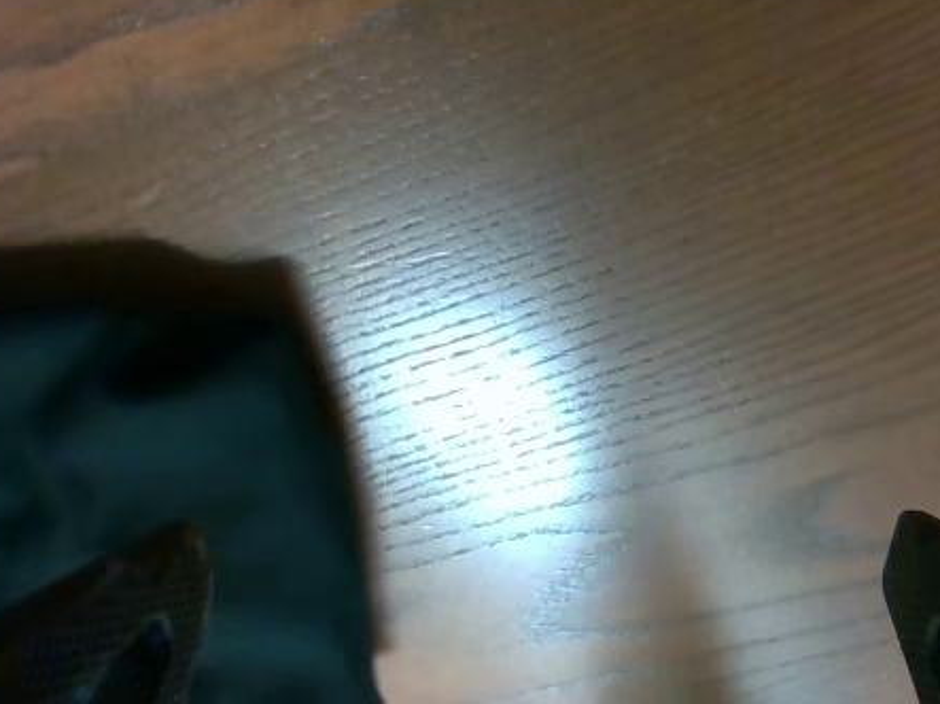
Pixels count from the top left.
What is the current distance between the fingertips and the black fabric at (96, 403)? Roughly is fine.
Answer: About 0.17 m straight-line.
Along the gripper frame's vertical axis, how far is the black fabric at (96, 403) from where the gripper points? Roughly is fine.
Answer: It's 0.04 m down in the gripper's frame.
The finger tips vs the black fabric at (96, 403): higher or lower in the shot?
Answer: In the shot, the finger tips appear lower than the black fabric at (96, 403).
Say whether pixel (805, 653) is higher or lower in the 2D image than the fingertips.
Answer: In the 2D image, pixel (805, 653) appears lower than the fingertips.
